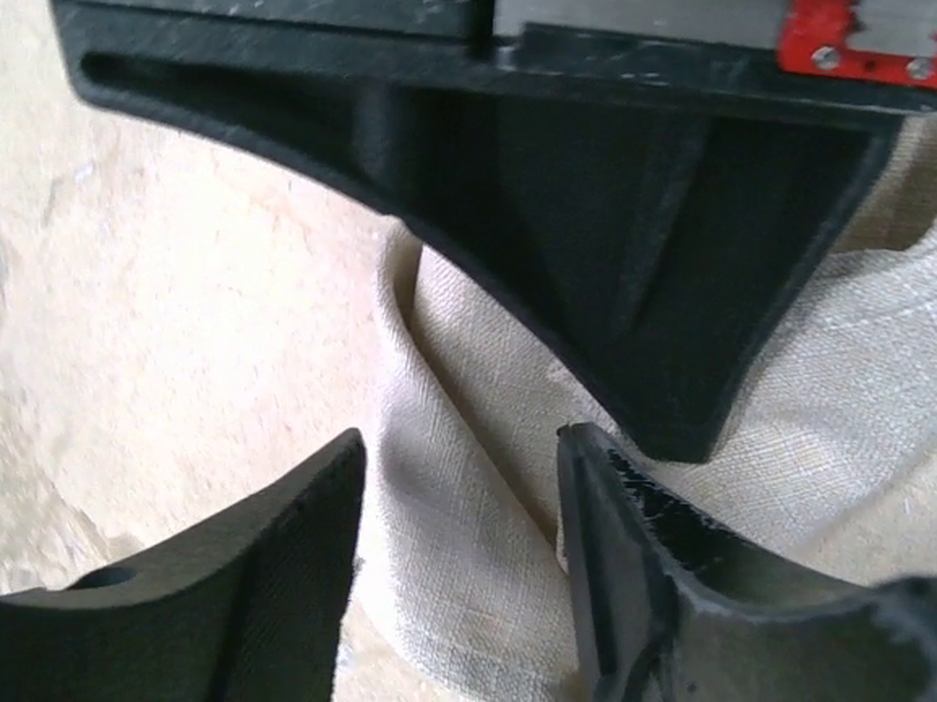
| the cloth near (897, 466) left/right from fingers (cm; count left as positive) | -8.4 |
